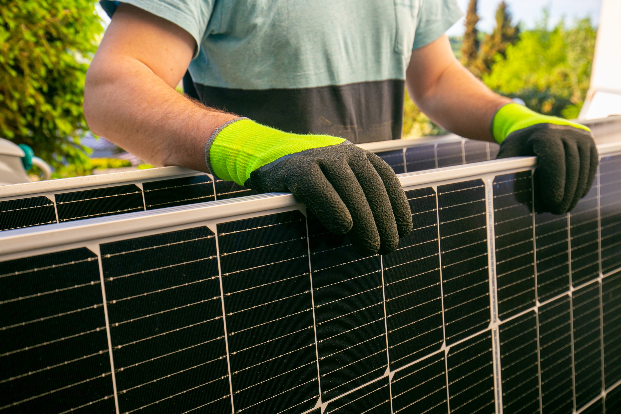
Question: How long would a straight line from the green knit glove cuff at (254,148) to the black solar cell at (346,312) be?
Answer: 0.178 meters

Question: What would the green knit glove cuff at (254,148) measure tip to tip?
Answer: 0.135 meters

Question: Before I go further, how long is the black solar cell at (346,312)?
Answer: 0.156 meters

